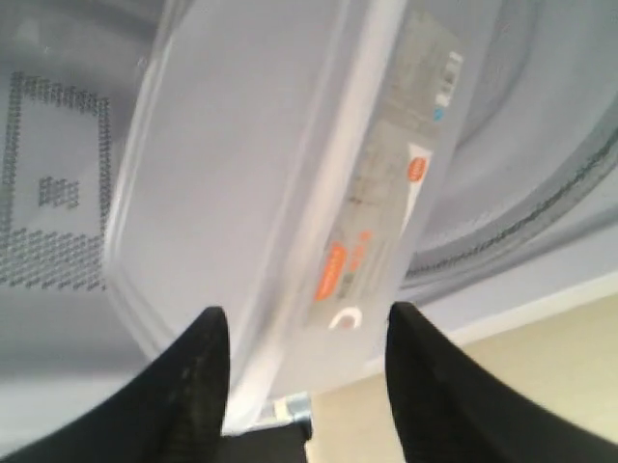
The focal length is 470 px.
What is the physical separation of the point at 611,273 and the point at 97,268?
0.775ft

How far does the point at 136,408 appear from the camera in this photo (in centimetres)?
7.4

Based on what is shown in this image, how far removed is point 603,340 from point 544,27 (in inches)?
4.45

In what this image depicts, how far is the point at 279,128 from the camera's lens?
0.143 meters

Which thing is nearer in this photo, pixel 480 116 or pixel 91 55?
pixel 480 116

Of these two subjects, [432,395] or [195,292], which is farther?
[195,292]

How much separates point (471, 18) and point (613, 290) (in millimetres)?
96

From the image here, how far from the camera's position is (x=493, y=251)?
0.160 meters

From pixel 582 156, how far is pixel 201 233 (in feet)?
0.416

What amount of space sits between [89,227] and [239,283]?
0.514 ft

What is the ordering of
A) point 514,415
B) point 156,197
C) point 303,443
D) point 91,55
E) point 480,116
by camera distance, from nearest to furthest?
point 514,415 → point 480,116 → point 156,197 → point 303,443 → point 91,55

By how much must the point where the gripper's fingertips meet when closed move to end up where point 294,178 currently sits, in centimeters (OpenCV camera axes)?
(-0.3, -4.1, 1.5)

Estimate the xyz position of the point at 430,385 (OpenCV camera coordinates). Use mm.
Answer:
(22, 31, 85)

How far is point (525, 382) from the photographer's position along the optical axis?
193 millimetres

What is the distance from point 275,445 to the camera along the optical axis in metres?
0.252

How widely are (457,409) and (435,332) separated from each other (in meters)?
0.027

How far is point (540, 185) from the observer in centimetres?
15.1

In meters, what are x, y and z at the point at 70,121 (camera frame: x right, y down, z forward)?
(-0.146, -0.056, 0.297)

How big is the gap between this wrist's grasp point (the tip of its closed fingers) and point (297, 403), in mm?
167

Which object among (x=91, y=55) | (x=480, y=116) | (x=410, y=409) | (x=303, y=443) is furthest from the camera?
(x=91, y=55)

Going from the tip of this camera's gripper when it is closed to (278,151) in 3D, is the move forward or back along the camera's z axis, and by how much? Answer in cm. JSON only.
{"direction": "forward", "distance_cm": 2.2}

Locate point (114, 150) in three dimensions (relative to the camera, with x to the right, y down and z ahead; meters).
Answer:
(-0.123, -0.039, 0.306)

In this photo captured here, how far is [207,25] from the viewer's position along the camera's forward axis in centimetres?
18.8

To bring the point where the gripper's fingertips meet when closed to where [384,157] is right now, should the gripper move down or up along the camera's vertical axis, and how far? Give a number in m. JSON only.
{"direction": "up", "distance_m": 0.048}

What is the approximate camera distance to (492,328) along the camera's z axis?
17.0 cm

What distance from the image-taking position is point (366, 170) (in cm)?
13.6
